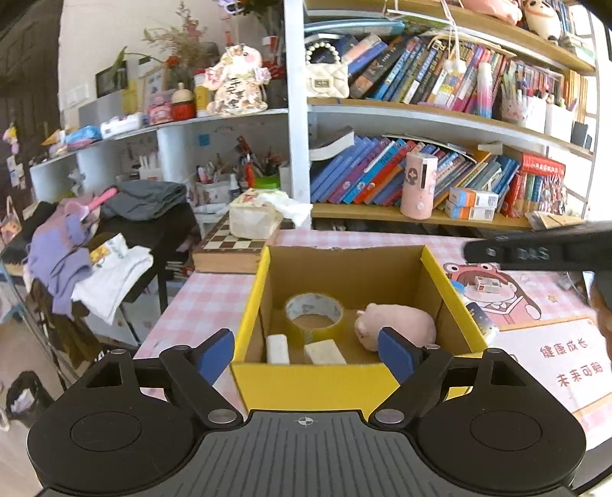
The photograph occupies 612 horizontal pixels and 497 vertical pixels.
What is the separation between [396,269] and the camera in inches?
16.32

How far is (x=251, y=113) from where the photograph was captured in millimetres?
603

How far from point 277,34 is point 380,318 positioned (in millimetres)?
741

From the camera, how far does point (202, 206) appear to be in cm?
85.7

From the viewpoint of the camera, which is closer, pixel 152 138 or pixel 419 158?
pixel 419 158

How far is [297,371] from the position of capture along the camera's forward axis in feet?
0.74

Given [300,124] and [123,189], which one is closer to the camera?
[300,124]

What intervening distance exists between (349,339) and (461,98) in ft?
2.24

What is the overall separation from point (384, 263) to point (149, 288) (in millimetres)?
929

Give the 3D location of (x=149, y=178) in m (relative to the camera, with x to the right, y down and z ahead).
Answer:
(-0.517, -0.280, 0.800)

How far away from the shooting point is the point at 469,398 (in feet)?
0.20

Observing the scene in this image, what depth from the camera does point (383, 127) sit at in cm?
81.0

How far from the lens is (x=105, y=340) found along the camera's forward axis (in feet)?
3.81

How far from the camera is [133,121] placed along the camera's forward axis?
2.343 ft

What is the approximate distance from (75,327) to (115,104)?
32.44 inches

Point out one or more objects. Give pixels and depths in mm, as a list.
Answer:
- chessboard case (229, 249): 552 mm
- yellow-edged cardboard box (301, 376): 229 mm
- tape roll (314, 314): 448 mm
- small box (488, 285): 505 mm
- clothes-covered stand (114, 249): 582 mm
- pink cylinder (419, 185): 647 mm

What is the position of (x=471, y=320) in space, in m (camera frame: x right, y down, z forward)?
(0.171, 0.059, 0.258)

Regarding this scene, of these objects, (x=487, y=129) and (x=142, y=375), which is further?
(x=487, y=129)
